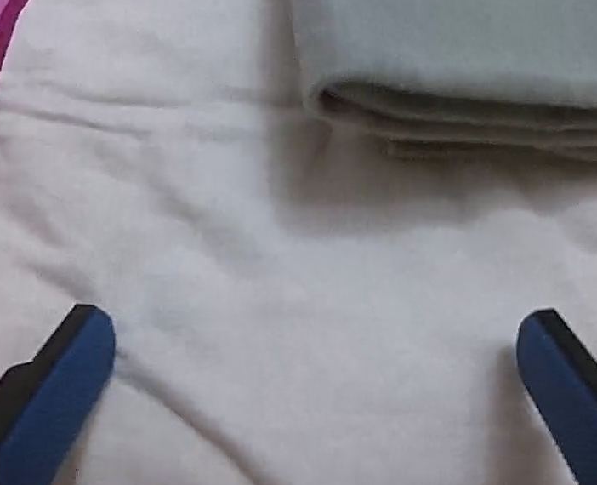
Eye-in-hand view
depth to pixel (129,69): 14 centimeters
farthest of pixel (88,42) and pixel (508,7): pixel (88,42)
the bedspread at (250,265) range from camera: 13 centimeters
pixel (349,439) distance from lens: 11 centimeters
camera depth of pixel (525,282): 13 centimeters
